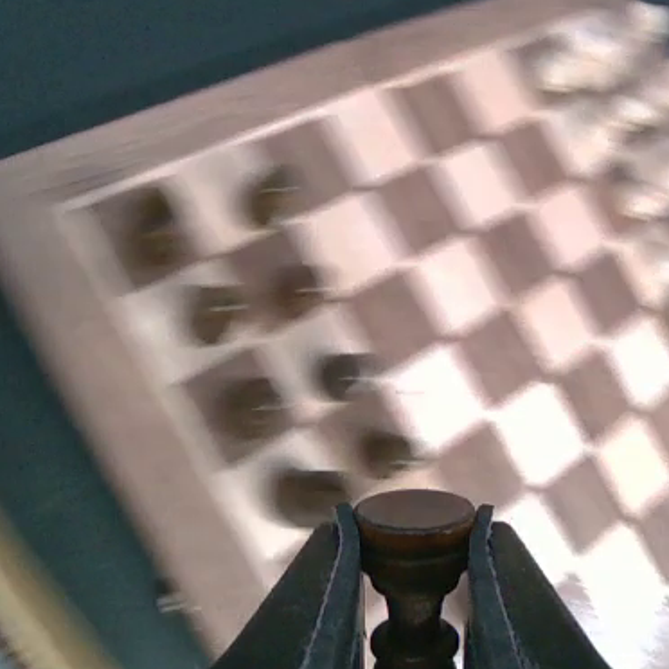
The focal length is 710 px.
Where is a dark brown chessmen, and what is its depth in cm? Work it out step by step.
Position in the image: (308, 495)
Edge pixels: (273, 496), (347, 500)
Size in the image = √((347 - 273)² + (500 - 496)²) = 74 px
True size ≈ 2.3 cm
Distance = focal length × true size / size in the image = 710 × 2.3 / 74 = 22.1 cm
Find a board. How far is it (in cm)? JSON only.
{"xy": [479, 256], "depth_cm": 26.0}
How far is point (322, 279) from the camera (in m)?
0.235
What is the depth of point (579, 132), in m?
0.292
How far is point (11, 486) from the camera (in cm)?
21.1
